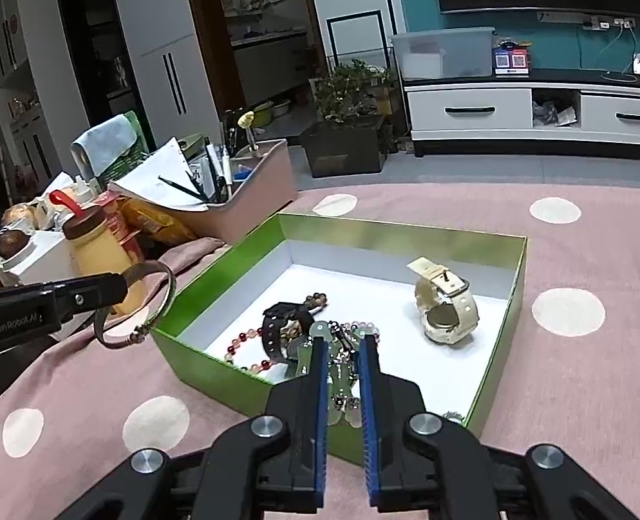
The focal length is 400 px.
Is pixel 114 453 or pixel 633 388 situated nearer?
pixel 633 388

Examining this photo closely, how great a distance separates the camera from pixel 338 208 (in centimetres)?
59.4

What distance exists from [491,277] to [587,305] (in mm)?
102

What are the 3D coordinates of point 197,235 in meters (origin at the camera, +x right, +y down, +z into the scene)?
(-0.194, -0.037, 0.605)

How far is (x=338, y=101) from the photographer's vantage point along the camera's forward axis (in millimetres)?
1975

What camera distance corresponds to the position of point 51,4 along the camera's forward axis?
252.7 cm

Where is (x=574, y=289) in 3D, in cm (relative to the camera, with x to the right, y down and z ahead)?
(24.9, 3.2, 33.3)

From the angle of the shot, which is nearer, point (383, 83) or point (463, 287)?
point (463, 287)

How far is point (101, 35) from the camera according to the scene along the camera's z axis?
10.694ft

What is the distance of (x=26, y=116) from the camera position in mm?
3014

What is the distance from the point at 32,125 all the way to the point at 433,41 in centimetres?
374.5

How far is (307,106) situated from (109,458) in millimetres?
3804

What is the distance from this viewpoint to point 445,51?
154.4cm

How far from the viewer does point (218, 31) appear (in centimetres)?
244.3

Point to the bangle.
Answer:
(167, 303)

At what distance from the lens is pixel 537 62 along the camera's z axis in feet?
5.360

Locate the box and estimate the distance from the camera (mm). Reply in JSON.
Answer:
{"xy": [197, 359], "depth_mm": 286}

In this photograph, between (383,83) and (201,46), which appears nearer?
(383,83)

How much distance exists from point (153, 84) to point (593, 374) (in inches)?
129.01
